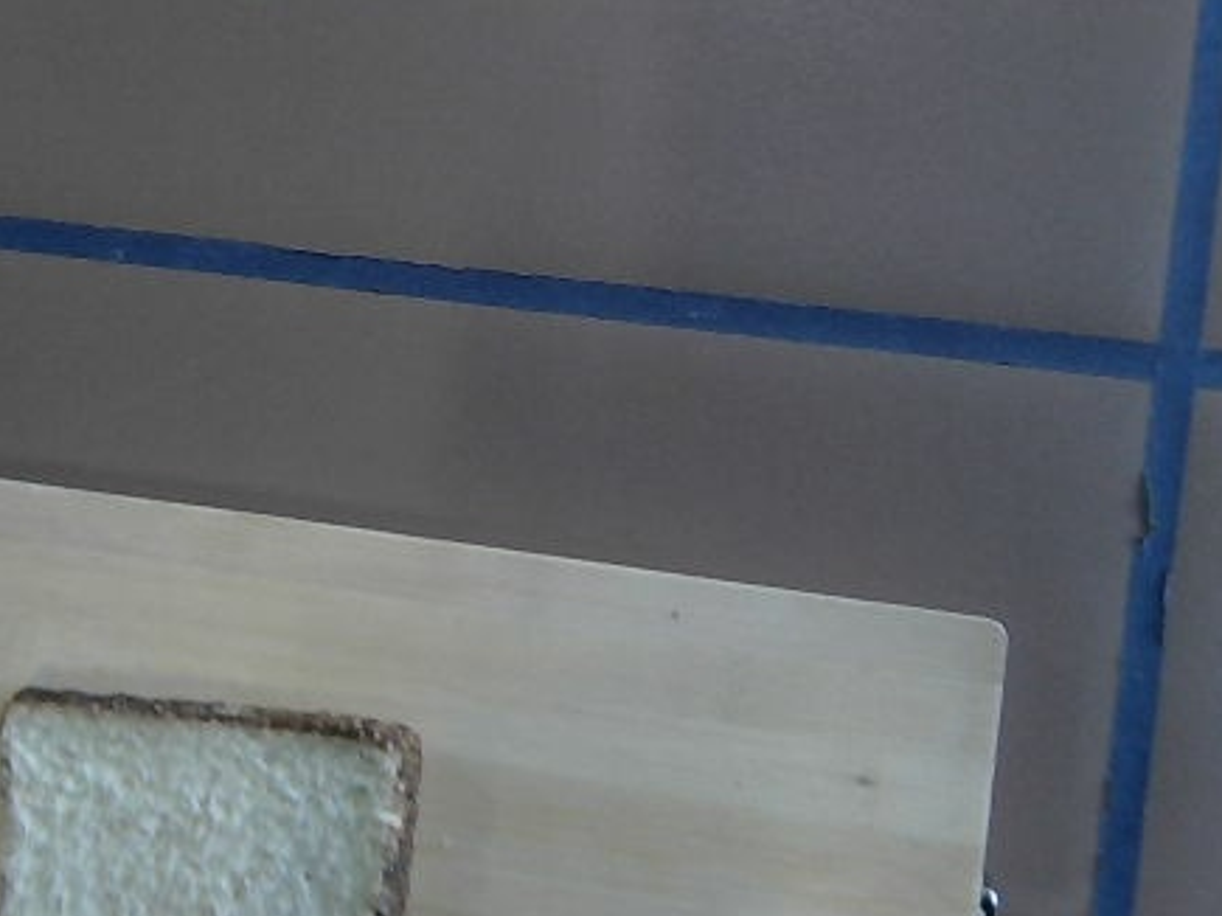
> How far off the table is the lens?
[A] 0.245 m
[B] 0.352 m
B
